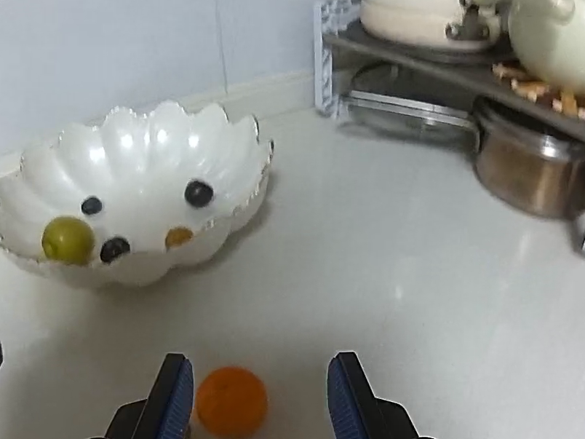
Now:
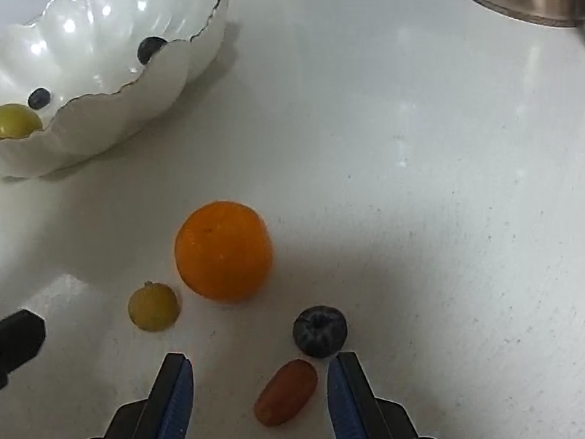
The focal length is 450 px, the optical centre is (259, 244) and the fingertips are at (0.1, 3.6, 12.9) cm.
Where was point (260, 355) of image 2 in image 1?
out of view
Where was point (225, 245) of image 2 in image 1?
[232, 400]
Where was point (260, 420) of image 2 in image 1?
out of view
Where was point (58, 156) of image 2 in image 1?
[106, 280]
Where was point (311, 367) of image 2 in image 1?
out of view
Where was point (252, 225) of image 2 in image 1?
[256, 387]
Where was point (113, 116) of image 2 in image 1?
[161, 264]
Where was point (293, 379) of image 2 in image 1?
out of view
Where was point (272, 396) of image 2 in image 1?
out of view
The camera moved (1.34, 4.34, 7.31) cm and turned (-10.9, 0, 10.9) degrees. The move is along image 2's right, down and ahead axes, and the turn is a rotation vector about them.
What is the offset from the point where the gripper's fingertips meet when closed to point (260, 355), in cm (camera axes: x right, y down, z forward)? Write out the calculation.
In image 1: out of view, so can't triangulate
Depth ≈ 19.0 cm
Right of the camera = (x - centre x) · depth / focal length = (260 - 259) · 19.0 / 450 = 0.0 cm
Down from the camera = (y - centre y) · depth / focal length = (355 - 244) · 19.0 / 450 = 4.7 cm
From the fingertips = (right, down, depth) - fingertips = (0.0, 4.7, 19.0) - (0.1, 3.6, 12.9) = (-0.1, 1.1, 6.1) cm
If I closed now, would that point be between the fingertips? no
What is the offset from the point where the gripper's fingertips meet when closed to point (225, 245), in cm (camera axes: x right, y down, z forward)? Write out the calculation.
In image 1: (232, 400)
Lens distortion: too large to triangulate
Depth ≈ 19.1 cm
Right of the camera = (x - centre x) · depth / focal length = (225 - 259) · 19.1 / 450 = -1.4 cm
Down from the camera = (y - centre y) · depth / focal length = (245 - 244) · 19.1 / 450 = 0.0 cm
From the fingertips = (right, down, depth) - fingertips = (-1.4, 0.0, 19.1) - (0.1, 3.6, 12.9) = (-1.5, -3.6, 6.2) cm
If I closed now, would that point be between the fingertips? no
